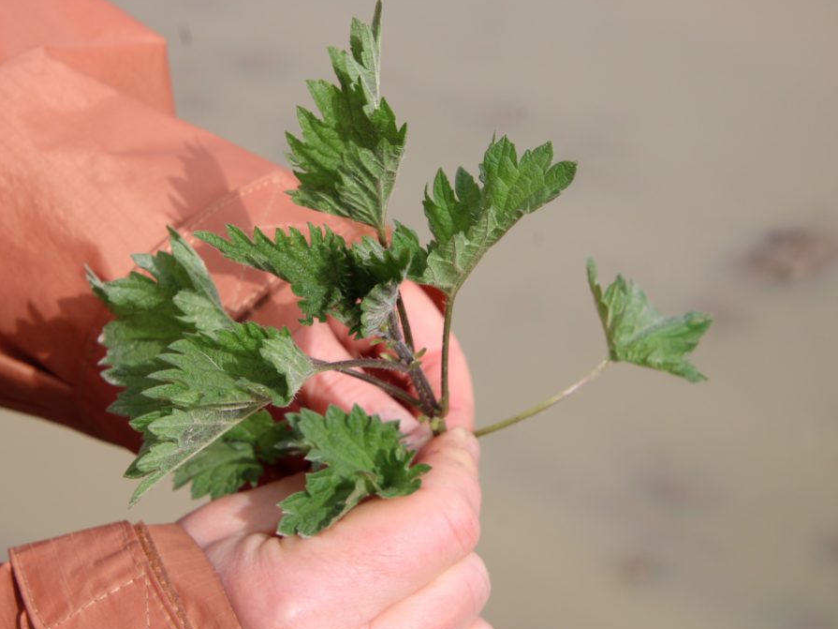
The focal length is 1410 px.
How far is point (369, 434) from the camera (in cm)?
45.5
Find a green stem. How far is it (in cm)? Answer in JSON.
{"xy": [544, 403], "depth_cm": 49.4}
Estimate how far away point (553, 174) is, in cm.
40.7
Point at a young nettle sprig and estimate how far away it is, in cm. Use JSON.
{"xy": [347, 285], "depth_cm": 43.4}
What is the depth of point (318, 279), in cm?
43.1
